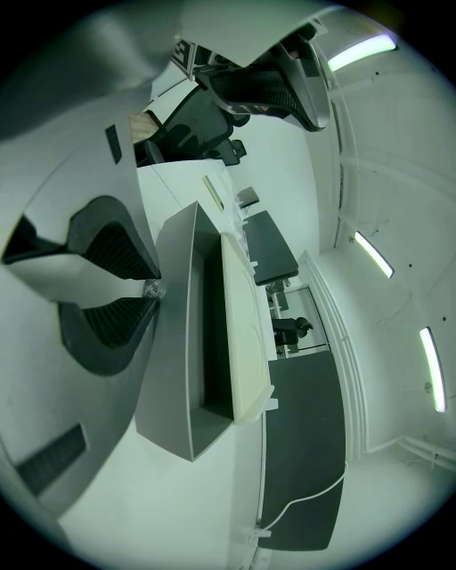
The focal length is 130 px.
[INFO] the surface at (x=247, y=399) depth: 11.3 cm
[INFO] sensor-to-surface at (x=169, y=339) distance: 9.7 cm
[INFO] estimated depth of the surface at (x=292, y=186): 237.8 cm
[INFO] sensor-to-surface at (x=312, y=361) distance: 35.2 cm
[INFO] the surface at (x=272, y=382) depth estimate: 36.9 cm
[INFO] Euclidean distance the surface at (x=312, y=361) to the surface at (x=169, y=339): 44.9 cm
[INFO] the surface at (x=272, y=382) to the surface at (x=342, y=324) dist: 288.4 cm
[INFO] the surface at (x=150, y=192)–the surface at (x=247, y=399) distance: 30.0 cm
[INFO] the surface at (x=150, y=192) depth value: 16.8 cm
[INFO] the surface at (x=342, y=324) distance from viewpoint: 217.4 cm
